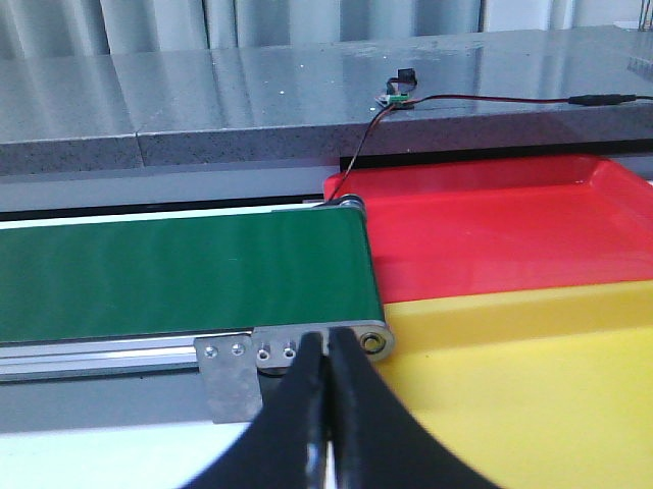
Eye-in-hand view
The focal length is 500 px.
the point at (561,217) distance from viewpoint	52.2 centimetres
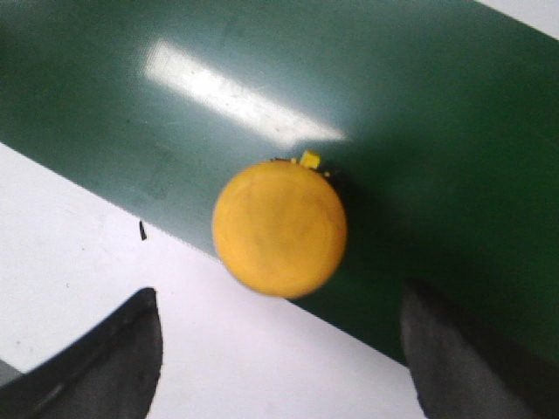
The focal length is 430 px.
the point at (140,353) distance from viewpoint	9.7 centimetres
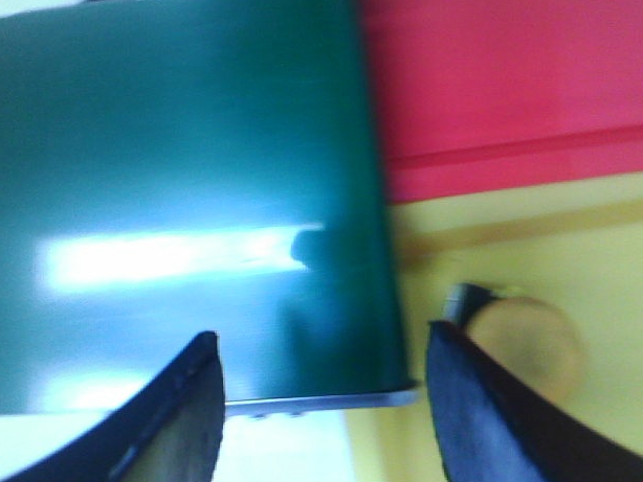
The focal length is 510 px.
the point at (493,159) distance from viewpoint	23.0 centimetres
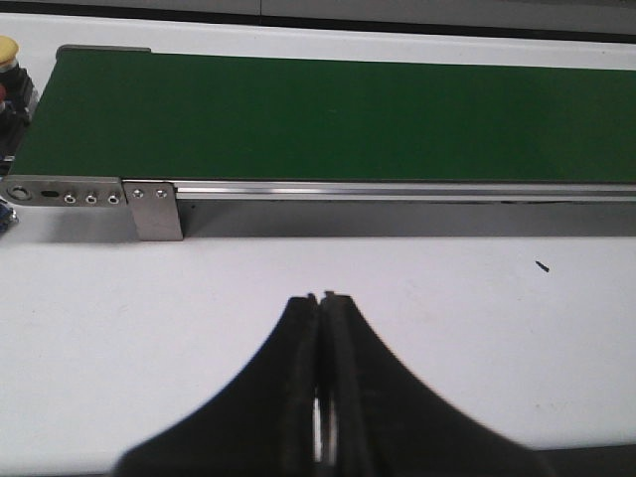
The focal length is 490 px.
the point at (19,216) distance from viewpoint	39.5 centimetres
